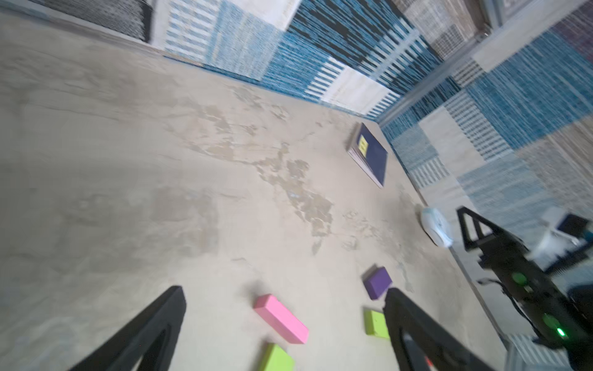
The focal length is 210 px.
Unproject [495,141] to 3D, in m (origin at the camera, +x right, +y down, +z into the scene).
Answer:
(0.603, -0.107, 0.600)

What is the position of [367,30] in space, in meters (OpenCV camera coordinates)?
(0.179, -0.314, 0.463)

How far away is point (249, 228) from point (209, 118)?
0.173 metres

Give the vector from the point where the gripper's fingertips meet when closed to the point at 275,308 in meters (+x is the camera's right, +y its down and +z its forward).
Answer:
(-0.014, 0.081, 0.132)

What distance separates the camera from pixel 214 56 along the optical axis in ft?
1.247

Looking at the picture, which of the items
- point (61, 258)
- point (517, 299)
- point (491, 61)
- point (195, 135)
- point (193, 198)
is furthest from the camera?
point (491, 61)

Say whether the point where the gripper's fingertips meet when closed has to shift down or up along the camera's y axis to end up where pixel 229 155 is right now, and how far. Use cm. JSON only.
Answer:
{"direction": "up", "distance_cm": 8.6}

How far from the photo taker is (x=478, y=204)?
2.084ft

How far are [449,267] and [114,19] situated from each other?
2.756 ft

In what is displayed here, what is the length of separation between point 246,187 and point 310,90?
1.161 ft

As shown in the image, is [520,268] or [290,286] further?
[520,268]

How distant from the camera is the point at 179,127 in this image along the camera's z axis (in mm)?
286

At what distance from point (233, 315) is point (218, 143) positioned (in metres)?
0.212

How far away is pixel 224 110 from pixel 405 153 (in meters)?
0.700

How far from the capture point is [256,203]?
0.300 m

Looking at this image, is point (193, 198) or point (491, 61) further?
point (491, 61)

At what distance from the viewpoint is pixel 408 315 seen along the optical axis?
0.078m

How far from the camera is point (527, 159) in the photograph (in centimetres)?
55.4

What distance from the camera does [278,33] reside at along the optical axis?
0.393 metres

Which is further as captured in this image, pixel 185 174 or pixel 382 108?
pixel 382 108

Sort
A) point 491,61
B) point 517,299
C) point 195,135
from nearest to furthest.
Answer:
point 195,135 < point 517,299 < point 491,61

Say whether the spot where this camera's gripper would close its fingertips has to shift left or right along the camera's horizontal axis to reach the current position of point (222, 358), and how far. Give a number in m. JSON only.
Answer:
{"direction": "left", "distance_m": 0.061}

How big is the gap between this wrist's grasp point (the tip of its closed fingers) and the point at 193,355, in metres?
0.157

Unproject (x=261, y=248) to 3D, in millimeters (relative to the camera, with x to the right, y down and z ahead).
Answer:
(-35, 83, 273)

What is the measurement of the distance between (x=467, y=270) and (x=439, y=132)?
16.22 inches

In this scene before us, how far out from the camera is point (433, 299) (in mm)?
441

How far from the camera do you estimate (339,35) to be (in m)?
0.446
